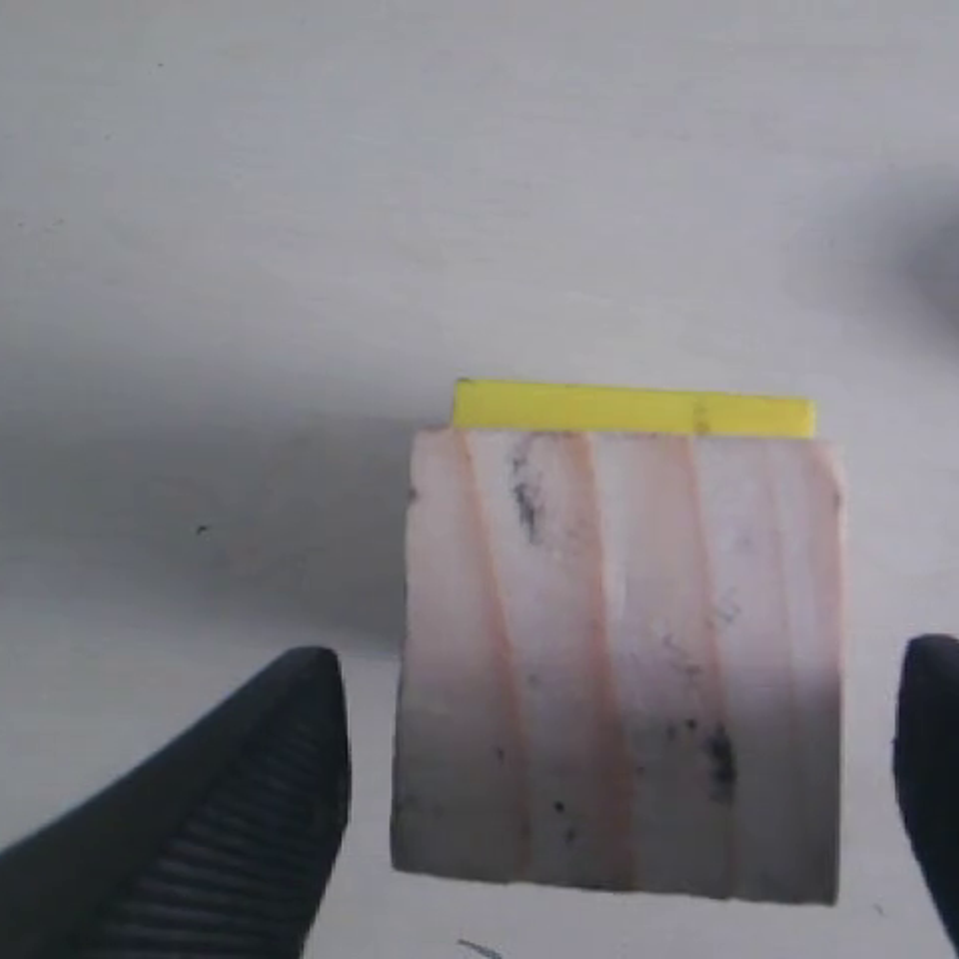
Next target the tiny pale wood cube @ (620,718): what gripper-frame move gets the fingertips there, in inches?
left 0.0, then up 0.3, then back 0.4
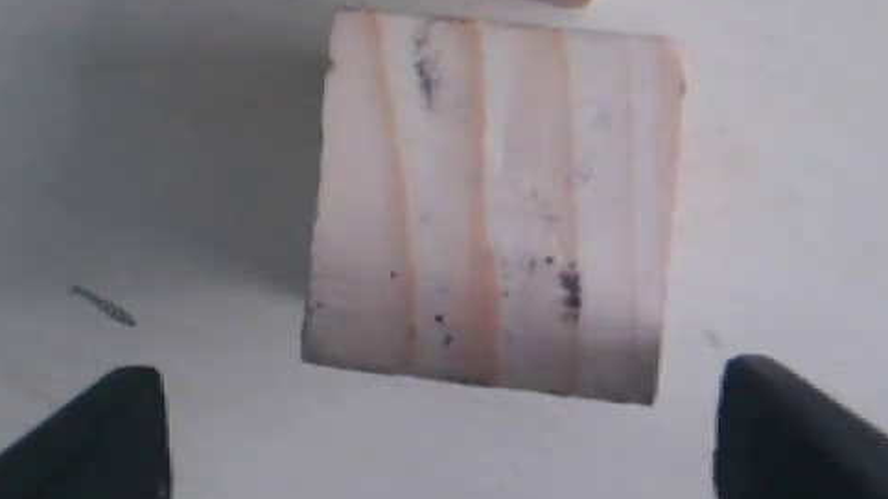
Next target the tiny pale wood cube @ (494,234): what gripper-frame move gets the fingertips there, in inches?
right 0.3, then up 0.9, then forward 0.5
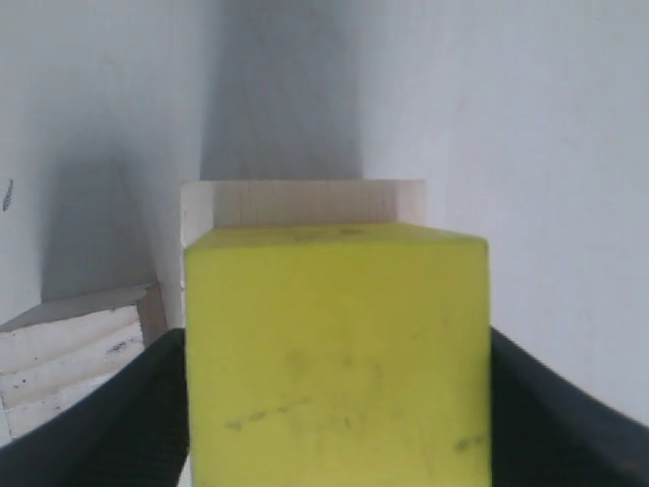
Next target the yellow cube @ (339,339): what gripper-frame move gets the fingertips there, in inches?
right 0.0, then up 0.9, then back 1.0
